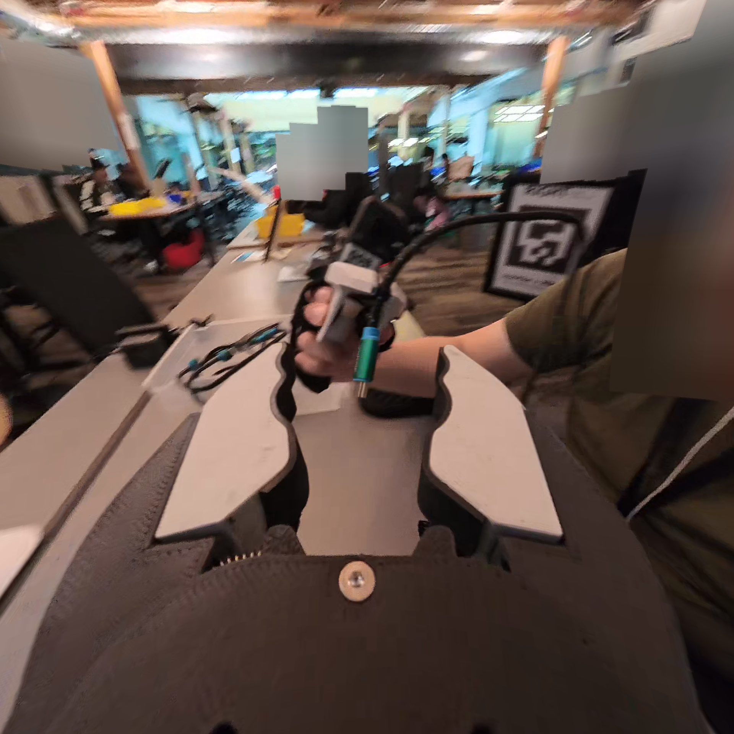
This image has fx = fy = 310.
1. I wonder if the green plug at (367, 357) is further away from the camera than the framed marker board at (548, 238).
No
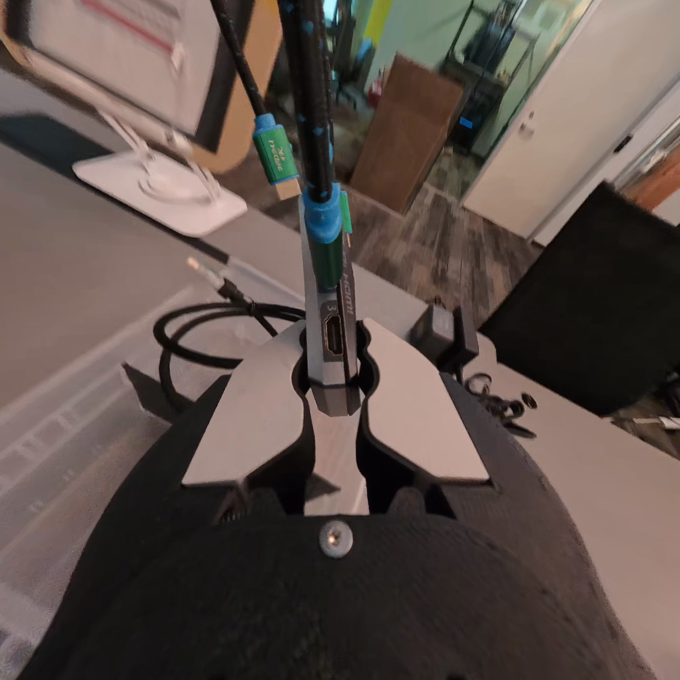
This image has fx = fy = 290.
2. I wonder if the port at (333, 340) is further away from the camera than the white stand at (158, 191).
No
